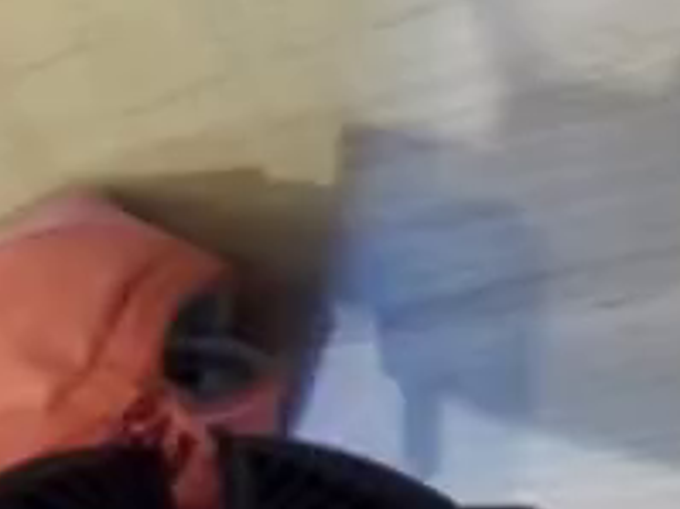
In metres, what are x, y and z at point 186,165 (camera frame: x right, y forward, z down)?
(-0.032, 0.259, -0.018)

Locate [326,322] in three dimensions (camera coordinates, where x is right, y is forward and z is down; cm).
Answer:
(-0.3, 26.2, 1.4)

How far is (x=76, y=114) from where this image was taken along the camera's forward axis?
0.264 m

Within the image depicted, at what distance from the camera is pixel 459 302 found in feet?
0.819

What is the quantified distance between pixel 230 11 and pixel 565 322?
8.7 centimetres

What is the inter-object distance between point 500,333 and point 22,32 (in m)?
0.117

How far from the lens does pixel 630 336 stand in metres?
0.241

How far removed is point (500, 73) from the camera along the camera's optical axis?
230mm

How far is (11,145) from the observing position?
27.2cm

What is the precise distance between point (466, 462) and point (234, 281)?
0.062 metres

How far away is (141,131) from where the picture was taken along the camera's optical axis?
26.0 centimetres

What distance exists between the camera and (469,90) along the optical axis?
23.3 centimetres

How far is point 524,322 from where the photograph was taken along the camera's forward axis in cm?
24.7

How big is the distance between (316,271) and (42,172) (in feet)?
0.215

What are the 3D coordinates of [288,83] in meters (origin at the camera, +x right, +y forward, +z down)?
(-0.010, 0.245, -0.033)

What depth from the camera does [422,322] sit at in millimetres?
254
